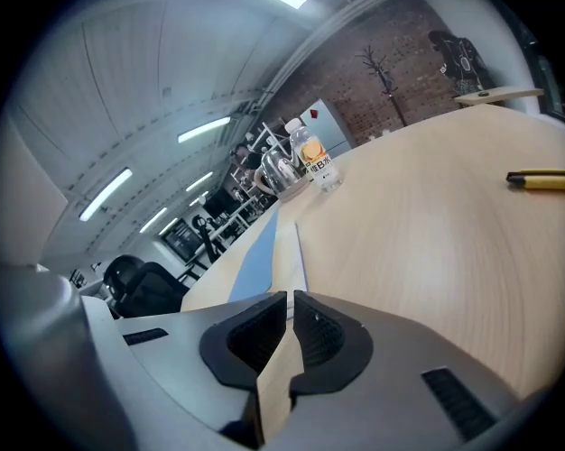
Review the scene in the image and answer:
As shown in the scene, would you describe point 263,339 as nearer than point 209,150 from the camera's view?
Yes

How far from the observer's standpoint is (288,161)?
50.2 centimetres

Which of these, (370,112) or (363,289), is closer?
(363,289)

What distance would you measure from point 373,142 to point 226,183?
188.37 inches

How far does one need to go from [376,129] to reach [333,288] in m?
3.115

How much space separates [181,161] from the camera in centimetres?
293.9

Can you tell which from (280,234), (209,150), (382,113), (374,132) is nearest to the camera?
(280,234)

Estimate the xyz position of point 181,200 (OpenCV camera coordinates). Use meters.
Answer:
(-3.466, -0.854, 4.087)

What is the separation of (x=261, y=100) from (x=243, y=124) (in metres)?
0.877

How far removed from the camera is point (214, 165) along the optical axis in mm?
4288

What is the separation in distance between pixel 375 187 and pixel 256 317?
25.4 centimetres

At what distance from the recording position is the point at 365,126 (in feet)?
6.667

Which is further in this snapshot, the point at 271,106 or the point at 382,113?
the point at 271,106

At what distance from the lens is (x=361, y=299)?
0.306 feet

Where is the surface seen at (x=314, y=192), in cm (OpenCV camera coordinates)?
(9.8, -10.1, 40.5)

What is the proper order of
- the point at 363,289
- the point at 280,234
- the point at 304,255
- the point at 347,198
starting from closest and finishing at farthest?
1. the point at 363,289
2. the point at 304,255
3. the point at 347,198
4. the point at 280,234

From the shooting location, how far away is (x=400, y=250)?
99 mm

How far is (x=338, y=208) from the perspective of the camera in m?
0.235

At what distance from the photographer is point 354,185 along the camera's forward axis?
26.5cm

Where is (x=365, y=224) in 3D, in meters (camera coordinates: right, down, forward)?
(0.107, -0.002, 0.158)

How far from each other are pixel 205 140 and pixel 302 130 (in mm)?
3945

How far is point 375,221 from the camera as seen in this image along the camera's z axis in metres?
0.149

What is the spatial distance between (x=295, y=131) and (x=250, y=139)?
12.597 feet
